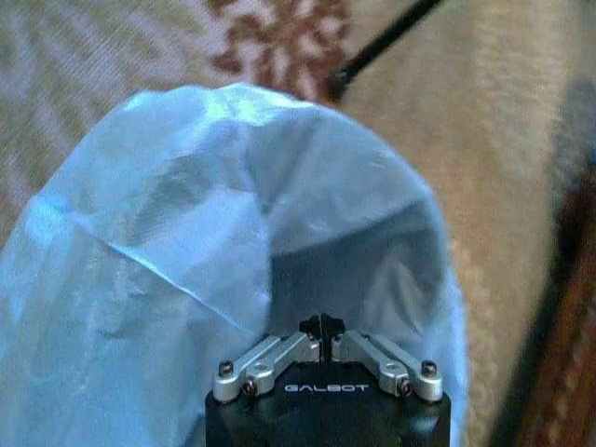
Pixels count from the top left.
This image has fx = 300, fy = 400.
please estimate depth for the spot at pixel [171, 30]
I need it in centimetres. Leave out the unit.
36.3
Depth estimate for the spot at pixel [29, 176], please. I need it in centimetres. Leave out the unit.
31.8
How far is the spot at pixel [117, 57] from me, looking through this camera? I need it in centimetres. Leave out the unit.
34.3
